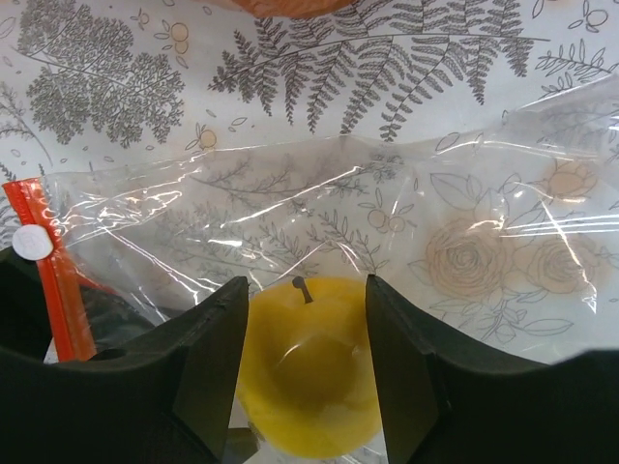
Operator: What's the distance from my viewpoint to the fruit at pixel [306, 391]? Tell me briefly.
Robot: The depth is 148 mm.
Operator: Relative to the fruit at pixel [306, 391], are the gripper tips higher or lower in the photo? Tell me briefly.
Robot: In the photo, the gripper tips appear higher than the fruit at pixel [306, 391].
